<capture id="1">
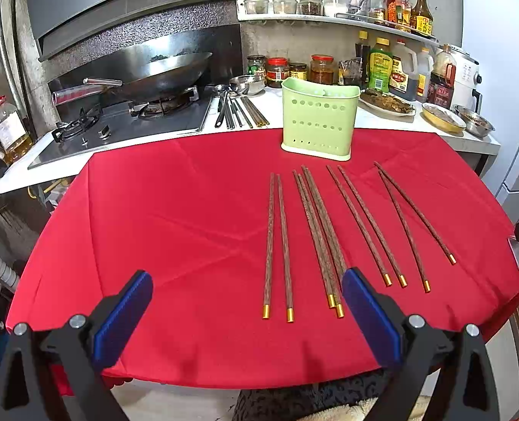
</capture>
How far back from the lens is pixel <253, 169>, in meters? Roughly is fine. 0.42
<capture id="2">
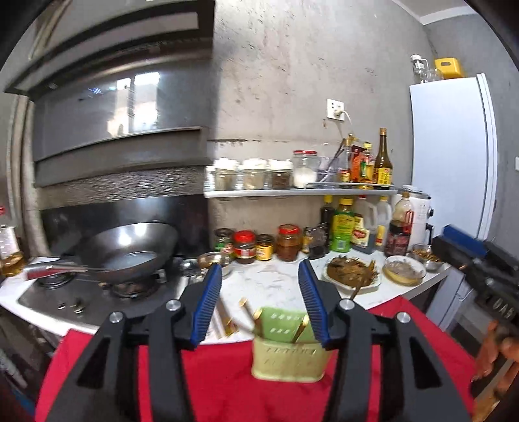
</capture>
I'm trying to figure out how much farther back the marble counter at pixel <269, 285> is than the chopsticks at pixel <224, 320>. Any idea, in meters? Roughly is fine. 0.16
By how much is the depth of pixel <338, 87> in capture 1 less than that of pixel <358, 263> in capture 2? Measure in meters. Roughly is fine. 0.28
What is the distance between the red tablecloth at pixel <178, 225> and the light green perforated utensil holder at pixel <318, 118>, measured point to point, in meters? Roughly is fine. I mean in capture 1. 0.30
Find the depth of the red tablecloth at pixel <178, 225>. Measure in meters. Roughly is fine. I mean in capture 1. 0.33
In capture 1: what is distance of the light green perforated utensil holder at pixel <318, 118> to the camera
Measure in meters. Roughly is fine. 0.39
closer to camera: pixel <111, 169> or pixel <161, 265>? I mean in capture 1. pixel <161, 265>
